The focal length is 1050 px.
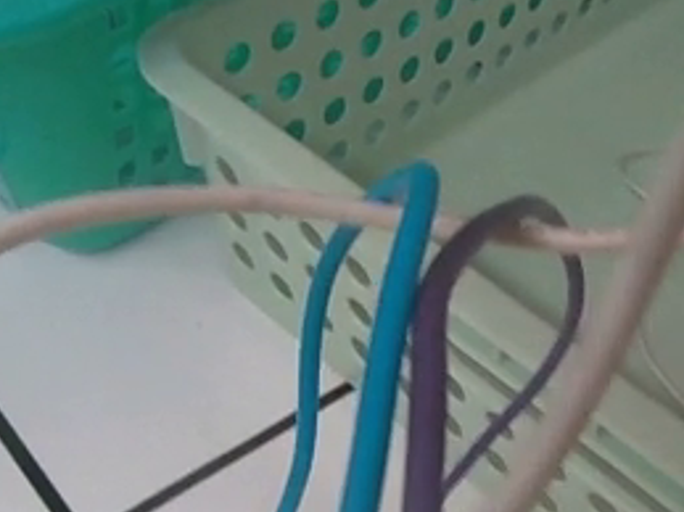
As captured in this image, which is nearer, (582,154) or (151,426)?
(151,426)

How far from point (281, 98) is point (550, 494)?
0.127m

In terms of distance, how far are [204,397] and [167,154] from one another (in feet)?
0.218

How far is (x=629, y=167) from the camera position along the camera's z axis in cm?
33.8

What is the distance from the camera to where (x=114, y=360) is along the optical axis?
11.36 inches

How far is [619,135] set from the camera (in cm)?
35.0

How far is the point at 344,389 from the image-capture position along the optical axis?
281 mm

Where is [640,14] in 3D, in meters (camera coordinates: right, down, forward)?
(0.114, -0.093, 0.395)

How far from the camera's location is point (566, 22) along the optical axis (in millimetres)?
363

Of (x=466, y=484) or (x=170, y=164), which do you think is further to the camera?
(x=170, y=164)

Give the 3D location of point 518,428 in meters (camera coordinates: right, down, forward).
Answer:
(0.038, 0.037, 0.219)

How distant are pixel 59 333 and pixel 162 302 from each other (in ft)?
0.091

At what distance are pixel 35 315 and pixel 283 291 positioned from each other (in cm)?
7.2

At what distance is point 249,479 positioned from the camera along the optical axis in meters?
0.262

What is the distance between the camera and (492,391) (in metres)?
0.219

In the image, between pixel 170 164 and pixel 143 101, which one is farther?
pixel 170 164

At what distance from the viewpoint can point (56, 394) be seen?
28.1 centimetres
